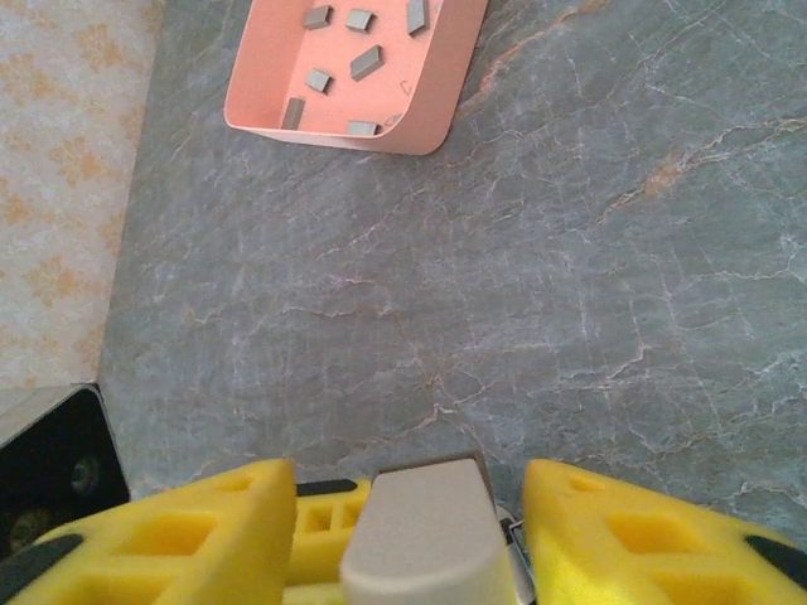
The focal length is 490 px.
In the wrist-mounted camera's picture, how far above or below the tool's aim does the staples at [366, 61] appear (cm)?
Up by 7.2 cm.
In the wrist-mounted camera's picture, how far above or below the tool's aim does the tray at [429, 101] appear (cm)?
Up by 5.3 cm.
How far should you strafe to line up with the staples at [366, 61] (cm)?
Left by 2.8 cm.
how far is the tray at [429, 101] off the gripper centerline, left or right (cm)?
Right by 1.0 cm.
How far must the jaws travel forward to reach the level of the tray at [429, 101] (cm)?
20.5 cm.
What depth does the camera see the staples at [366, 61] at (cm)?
32.1 cm.
